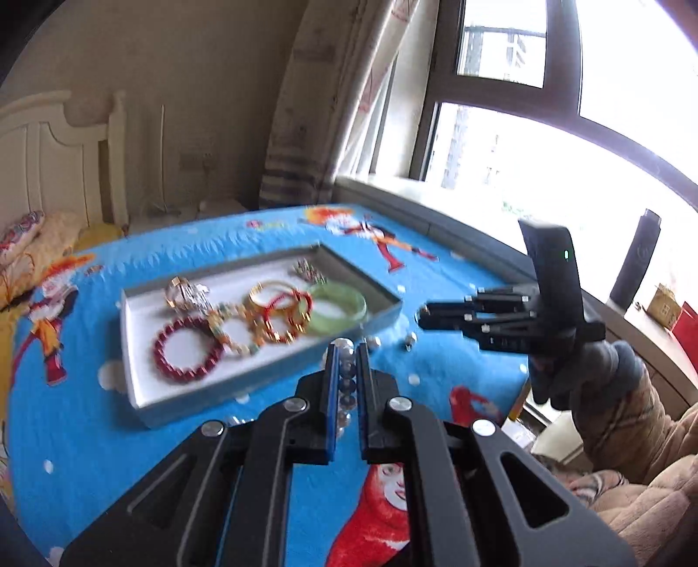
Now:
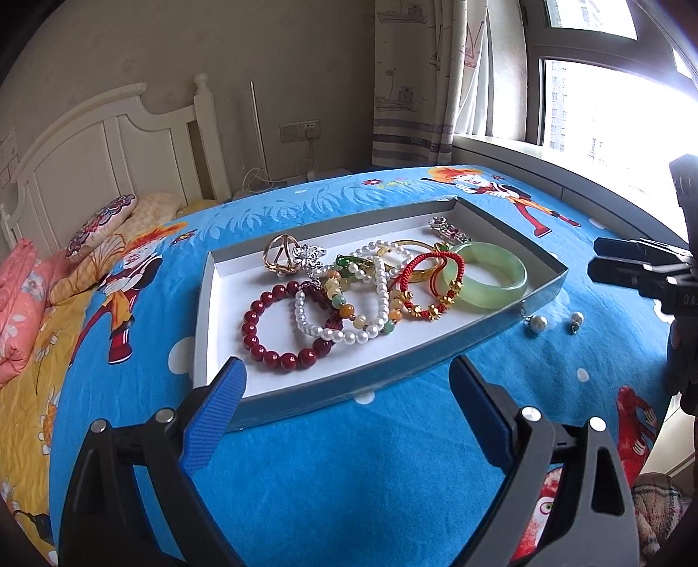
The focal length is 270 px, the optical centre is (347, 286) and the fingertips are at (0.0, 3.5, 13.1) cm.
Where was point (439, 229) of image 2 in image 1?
[301, 270]
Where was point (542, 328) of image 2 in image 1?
[377, 347]
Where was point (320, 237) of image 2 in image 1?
[207, 277]
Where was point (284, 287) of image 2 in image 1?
[181, 320]
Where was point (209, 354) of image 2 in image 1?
[132, 372]
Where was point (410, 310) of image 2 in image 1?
[271, 337]
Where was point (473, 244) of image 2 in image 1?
[326, 283]
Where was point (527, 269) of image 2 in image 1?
[368, 302]
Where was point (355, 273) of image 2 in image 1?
[230, 311]
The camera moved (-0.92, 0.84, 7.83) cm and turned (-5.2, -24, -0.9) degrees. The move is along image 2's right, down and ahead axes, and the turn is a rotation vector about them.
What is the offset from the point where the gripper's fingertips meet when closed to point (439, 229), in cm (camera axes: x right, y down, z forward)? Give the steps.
Match in image 1: (301, 270)
Lens distortion: too large to triangulate
Estimated depth ≈ 28.1 cm
Right of the camera ≈ 10.1 cm
Down from the camera ≈ -6.4 cm
From the fingertips = (right, down, depth) - fingertips = (10.1, -6.4, 28.1) - (0.0, 3.5, 13.1) = (10.1, -9.9, 15.0) cm
Would closing now pinch that exact spot? no
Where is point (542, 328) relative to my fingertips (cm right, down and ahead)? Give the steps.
Match in image 1: (377, 347)
Lens distortion: too large to triangulate
Estimated depth ≈ 16.3 cm
Right of the camera ≈ 14.7 cm
Down from the camera ≈ 3.2 cm
From the fingertips = (right, down, depth) - fingertips = (14.7, 3.2, 16.3) - (0.0, 3.5, 13.1) = (14.7, -0.3, 3.2) cm
Would closing now pinch that exact spot? no
